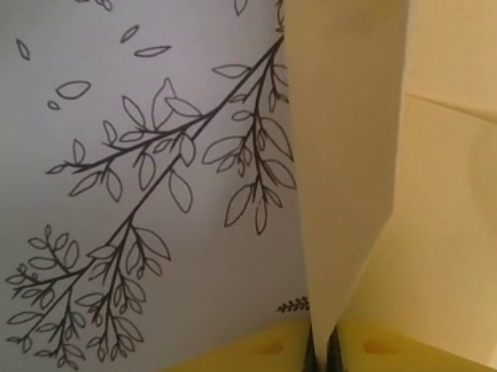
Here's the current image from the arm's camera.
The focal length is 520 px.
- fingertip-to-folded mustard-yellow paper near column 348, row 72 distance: 0.05 m
